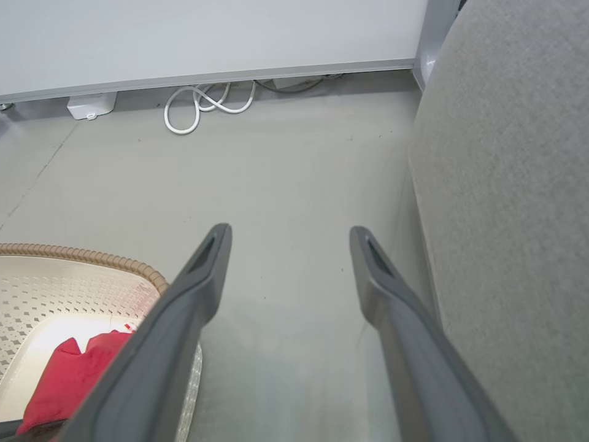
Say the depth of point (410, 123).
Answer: 22.4 inches.
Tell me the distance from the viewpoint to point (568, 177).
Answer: 5.0 inches.
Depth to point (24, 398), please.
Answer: 13.2 inches.
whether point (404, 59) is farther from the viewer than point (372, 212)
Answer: Yes.
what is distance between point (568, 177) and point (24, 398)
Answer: 21.2 inches.
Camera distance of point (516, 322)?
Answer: 6.0 inches.
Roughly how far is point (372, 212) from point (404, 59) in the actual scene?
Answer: 12.4 inches.
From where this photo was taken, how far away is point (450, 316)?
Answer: 9.0 inches.
